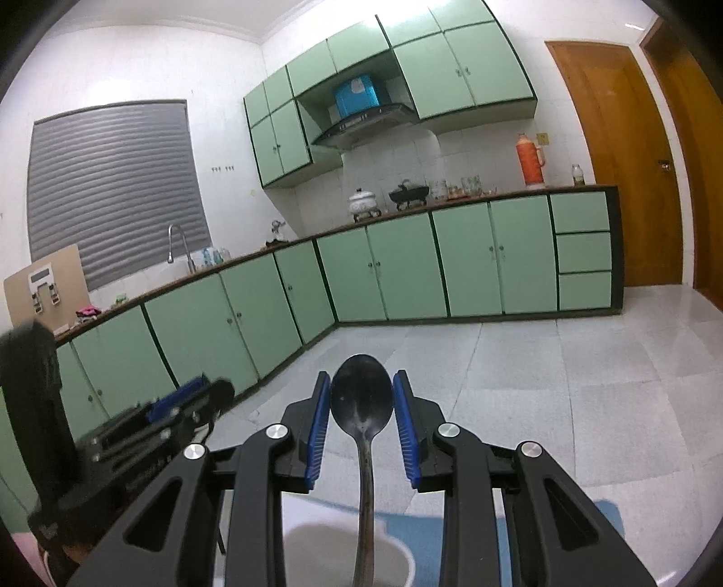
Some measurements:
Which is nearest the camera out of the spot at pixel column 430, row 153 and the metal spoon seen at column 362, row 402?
metal spoon seen at column 362, row 402
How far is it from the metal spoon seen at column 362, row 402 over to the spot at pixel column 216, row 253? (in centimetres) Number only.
214.8
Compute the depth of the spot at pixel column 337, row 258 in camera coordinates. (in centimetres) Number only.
206.1
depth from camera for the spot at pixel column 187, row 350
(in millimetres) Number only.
1218
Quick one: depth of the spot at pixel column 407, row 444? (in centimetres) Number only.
7.9
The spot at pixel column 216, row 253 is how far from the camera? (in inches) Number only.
74.7
